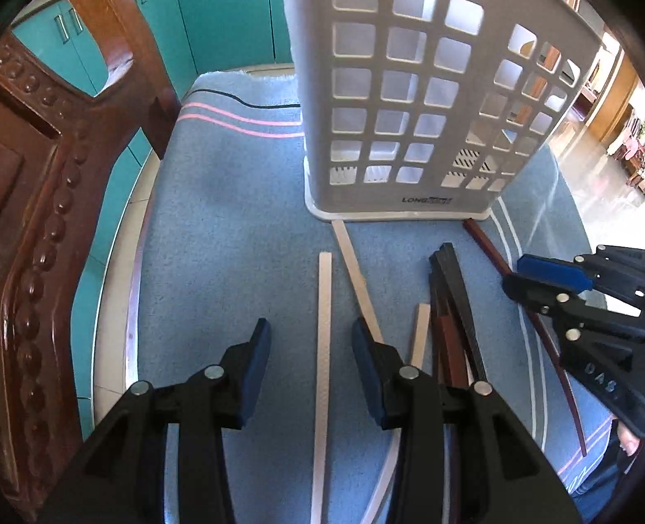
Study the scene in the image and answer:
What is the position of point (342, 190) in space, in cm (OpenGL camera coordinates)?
(1.0, 3.7, -12.9)

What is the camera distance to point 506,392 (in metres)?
0.113

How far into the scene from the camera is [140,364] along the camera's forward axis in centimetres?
10.0

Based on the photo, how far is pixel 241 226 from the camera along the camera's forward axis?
0.453 feet

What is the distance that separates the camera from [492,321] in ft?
0.425

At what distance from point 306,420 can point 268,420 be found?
0.018 meters

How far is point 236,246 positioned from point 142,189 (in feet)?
2.523

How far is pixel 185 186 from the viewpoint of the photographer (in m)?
0.137

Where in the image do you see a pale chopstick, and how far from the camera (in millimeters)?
(324, 327), 122 millimeters

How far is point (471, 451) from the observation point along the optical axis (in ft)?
0.156

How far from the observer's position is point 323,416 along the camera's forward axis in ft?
0.347

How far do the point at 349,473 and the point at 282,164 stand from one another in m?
0.187

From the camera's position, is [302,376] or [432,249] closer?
[302,376]

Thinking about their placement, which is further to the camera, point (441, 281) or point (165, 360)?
point (441, 281)

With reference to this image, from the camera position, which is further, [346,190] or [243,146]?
[243,146]

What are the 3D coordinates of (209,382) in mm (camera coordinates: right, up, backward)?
(-36, -39, -70)

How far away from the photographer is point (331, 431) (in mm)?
104

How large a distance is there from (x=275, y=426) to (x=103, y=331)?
75.1cm
